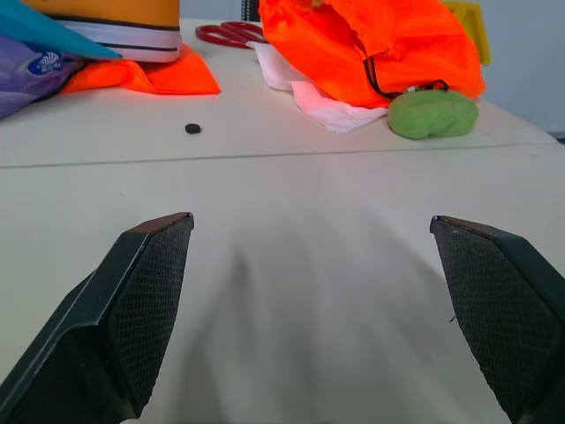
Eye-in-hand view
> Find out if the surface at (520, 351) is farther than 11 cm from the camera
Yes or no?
no
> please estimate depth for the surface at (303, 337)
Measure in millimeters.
Somewhere near 123 mm.
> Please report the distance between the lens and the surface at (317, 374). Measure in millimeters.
112 mm from the camera.
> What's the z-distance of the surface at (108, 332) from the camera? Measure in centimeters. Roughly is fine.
About 6 cm from the camera.
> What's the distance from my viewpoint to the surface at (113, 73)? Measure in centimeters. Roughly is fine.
Depth: 29 cm.
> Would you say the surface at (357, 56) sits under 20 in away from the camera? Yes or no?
yes
